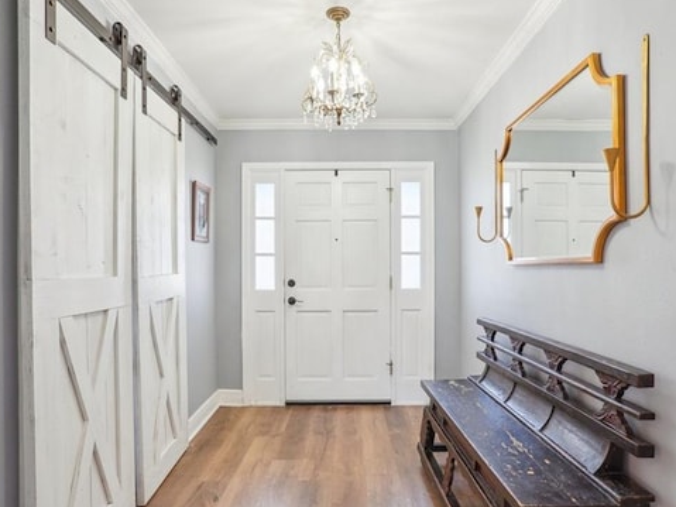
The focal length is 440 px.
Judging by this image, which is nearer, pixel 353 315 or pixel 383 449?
pixel 383 449

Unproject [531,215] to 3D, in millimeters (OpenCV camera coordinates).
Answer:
(1032, -201, 2327)

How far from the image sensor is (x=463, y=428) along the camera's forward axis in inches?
77.7

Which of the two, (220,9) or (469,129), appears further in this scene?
(469,129)

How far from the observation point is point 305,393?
382 centimetres

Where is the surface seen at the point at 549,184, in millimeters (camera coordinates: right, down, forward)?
(1037, -336, 2140)

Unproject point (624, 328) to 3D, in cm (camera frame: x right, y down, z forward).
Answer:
(102, 27, 153)

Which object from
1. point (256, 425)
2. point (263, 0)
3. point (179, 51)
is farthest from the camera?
point (256, 425)

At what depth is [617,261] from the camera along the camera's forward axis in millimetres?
1584

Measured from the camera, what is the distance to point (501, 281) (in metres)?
2.78

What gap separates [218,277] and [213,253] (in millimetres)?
215

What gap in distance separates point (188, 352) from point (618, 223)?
2724 mm

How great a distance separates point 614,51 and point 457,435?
5.64 feet

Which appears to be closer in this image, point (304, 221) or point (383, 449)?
point (383, 449)

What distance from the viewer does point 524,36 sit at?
2.37 m

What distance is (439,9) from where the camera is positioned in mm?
2176

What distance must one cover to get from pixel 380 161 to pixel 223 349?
214 cm

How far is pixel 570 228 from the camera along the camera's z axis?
1.91 m

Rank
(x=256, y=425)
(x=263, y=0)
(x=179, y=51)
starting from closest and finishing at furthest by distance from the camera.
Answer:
(x=263, y=0) < (x=179, y=51) < (x=256, y=425)

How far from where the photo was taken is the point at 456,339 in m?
3.79

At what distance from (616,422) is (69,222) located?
6.90 ft

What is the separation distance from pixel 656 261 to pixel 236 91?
281cm

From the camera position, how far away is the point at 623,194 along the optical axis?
1.55 metres
